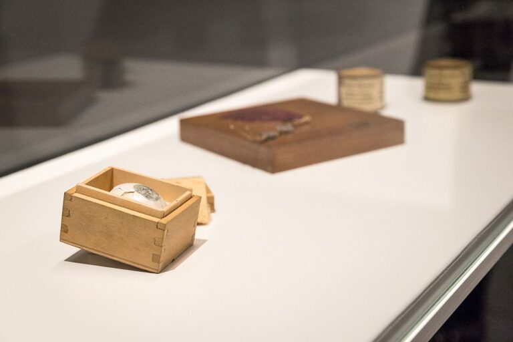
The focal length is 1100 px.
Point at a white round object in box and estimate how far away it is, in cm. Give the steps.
Location: (139, 194)
Endpoints: (114, 186), (165, 203)
Size in the image = sqrt((165 - 114)^2 + (203 - 186)^2) = 54 px
Actual size: about 4.3 cm
Depth = focal length * actual size / size in the image = 1100 * 4.3 / 54 = 87.6 cm
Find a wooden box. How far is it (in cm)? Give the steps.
Location: (296, 143)
Endpoints: (182, 137), (403, 131)
Size in the image = sqrt((403 - 182)^2 + (137 - 131)^2) = 221 px
Actual size: about 23.2 cm
Depth = focal length * actual size / size in the image = 1100 * 23.2 / 221 = 115.5 cm
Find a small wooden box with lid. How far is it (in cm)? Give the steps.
Location: (129, 220)
Endpoints: (63, 211), (195, 230)
Size in the image = sqrt((195 - 63)^2 + (230 - 211)^2) = 133 px
Actual size: about 10.5 cm
Depth = focal length * actual size / size in the image = 1100 * 10.5 / 133 = 86.8 cm
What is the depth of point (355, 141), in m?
1.148
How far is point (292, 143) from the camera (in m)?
1.101
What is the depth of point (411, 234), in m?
0.929
